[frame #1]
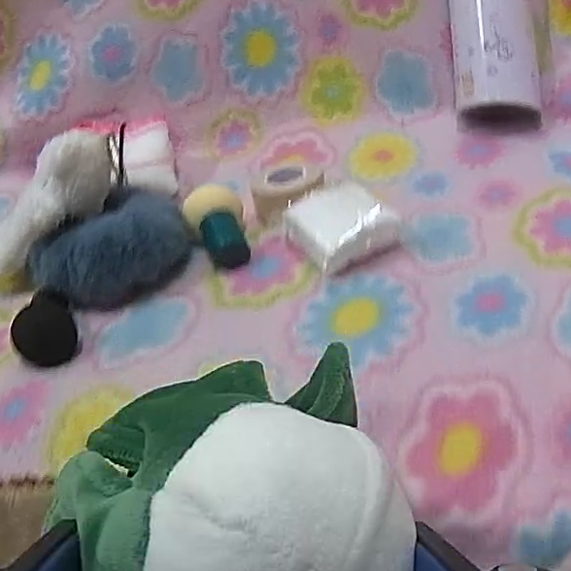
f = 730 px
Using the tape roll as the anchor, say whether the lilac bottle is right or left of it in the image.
Right.
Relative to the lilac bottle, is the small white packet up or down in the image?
Down.
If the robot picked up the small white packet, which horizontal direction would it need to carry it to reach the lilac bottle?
Right.
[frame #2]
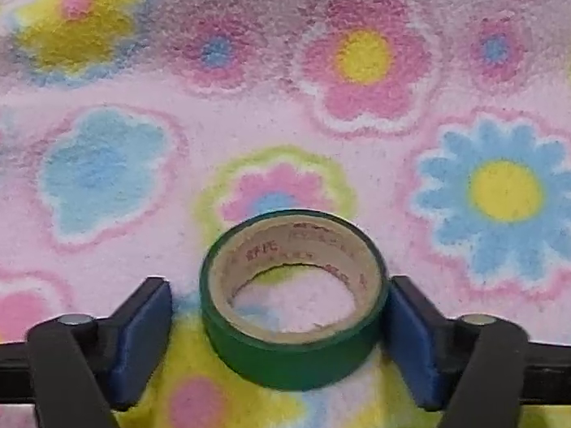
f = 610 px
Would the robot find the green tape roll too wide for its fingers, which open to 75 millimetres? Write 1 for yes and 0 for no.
0
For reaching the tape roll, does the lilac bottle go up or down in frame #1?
Down.
